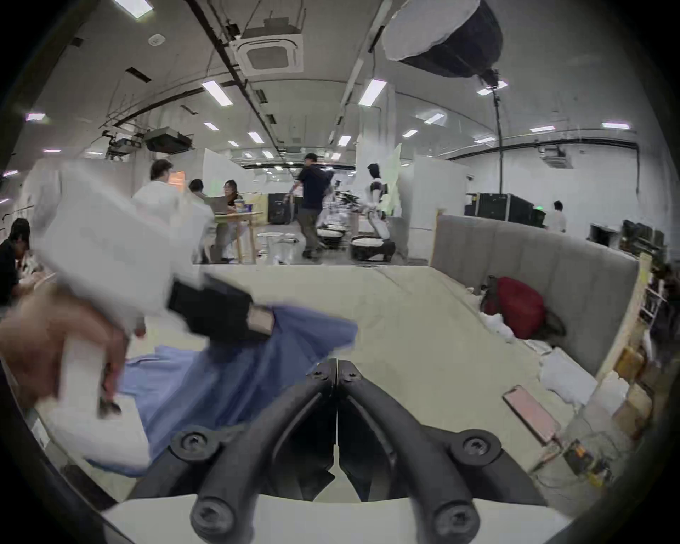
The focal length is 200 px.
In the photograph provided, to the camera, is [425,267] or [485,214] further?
[485,214]

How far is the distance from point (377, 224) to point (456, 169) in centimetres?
167.4

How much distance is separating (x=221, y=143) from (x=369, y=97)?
5.98m

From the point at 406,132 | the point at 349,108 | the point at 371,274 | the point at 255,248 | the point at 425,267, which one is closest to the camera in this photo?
the point at 371,274

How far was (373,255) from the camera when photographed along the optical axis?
299.3 centimetres

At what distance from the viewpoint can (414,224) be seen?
3009mm

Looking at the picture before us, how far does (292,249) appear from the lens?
3778mm

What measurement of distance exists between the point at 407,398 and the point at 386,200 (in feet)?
10.71

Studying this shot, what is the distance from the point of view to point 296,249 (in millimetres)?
3737

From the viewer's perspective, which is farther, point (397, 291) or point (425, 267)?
point (425, 267)

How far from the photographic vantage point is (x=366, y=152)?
526.5 cm

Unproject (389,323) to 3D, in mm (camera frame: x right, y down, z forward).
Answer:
(149, 154, 581)

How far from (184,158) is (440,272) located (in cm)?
794.7

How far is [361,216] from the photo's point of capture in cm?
364.5

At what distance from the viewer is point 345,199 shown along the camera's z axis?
3298 millimetres

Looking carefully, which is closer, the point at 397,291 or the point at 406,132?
the point at 397,291

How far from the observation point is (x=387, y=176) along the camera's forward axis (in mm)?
3584

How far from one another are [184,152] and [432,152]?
8.99 metres

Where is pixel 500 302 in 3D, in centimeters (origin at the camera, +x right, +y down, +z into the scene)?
(54.6, 10.5, 54.1)

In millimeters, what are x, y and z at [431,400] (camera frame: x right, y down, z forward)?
(174, 245, 309)

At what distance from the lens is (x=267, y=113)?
18.758 ft

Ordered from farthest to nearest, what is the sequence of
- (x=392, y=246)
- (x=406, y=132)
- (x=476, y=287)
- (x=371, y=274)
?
(x=406, y=132) → (x=392, y=246) → (x=371, y=274) → (x=476, y=287)

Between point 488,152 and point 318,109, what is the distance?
6.24 m
